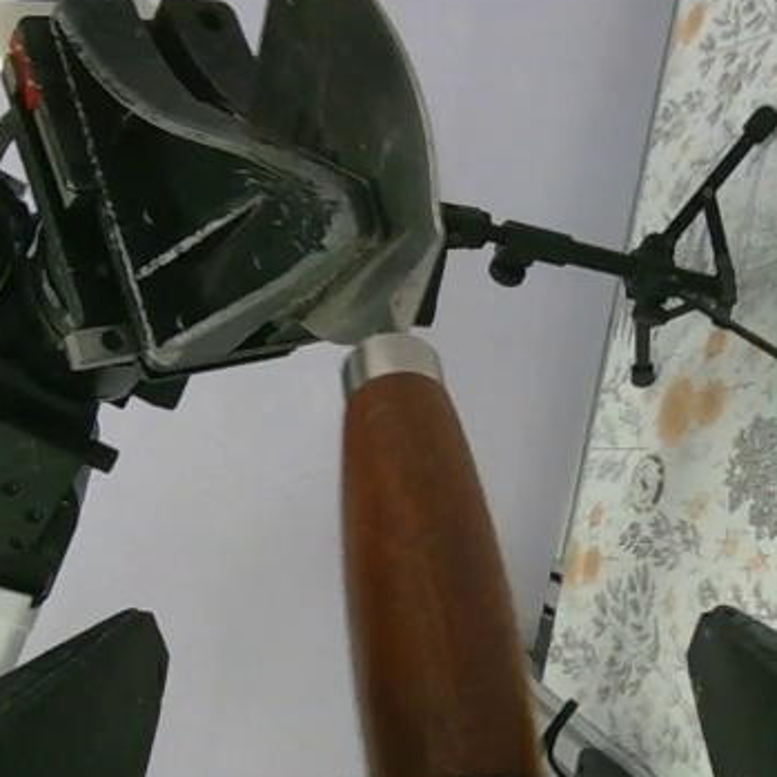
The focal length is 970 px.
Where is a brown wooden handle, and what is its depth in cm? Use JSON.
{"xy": [446, 711], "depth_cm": 12.2}
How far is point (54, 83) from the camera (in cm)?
25.4
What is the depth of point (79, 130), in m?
0.256
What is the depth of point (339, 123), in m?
0.210
